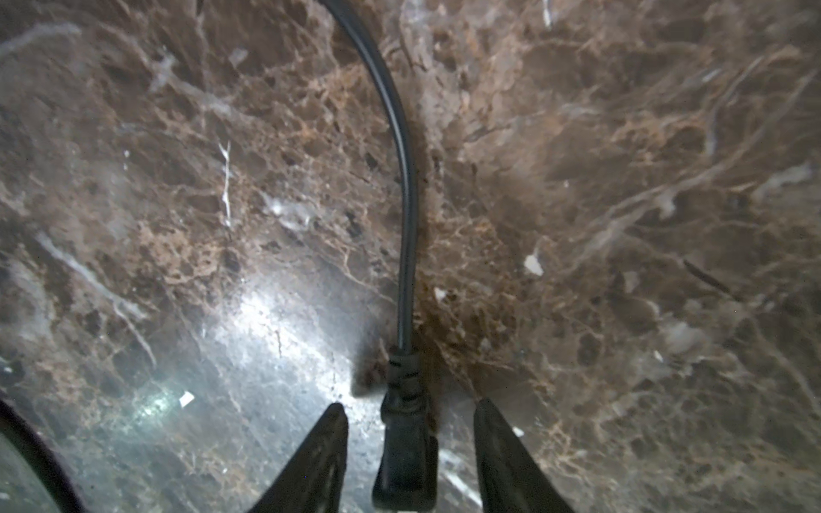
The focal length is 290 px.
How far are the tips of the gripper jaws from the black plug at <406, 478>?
1.6 cm
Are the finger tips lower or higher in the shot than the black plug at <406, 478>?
higher
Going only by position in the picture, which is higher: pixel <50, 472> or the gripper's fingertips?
the gripper's fingertips
